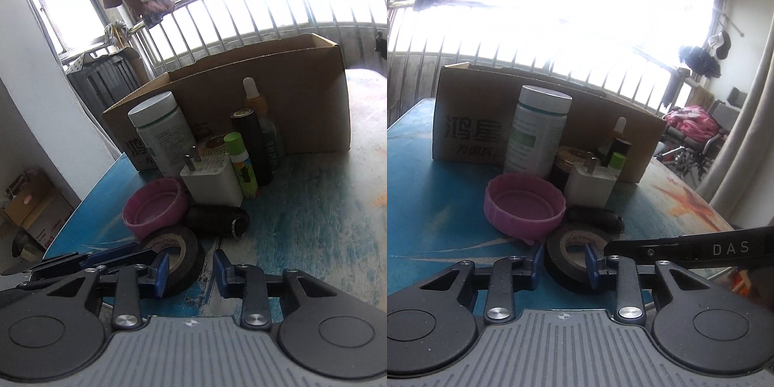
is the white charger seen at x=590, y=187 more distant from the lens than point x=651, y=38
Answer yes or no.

no

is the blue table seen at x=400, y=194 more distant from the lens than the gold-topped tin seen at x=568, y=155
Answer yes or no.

no

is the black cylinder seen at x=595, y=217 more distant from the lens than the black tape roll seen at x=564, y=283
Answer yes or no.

yes

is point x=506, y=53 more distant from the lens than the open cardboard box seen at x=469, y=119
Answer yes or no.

yes

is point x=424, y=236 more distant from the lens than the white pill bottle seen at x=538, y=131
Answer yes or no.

no

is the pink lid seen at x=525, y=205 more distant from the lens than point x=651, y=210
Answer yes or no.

no

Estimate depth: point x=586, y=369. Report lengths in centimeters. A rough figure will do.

4 centimetres

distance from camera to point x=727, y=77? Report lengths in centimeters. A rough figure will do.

153 centimetres

